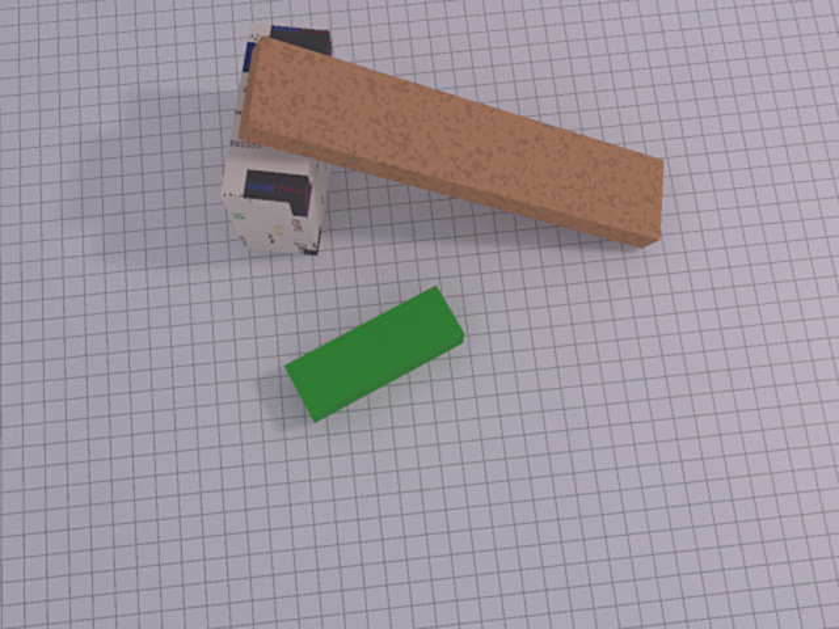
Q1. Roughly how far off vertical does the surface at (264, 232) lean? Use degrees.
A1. 0°

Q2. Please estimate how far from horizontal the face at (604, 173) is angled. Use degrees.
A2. 23°

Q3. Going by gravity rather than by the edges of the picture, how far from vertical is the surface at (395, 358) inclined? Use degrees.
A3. 90°

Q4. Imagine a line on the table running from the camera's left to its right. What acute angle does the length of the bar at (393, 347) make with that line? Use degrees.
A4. 29°

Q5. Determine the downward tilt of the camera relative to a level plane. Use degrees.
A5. 74°

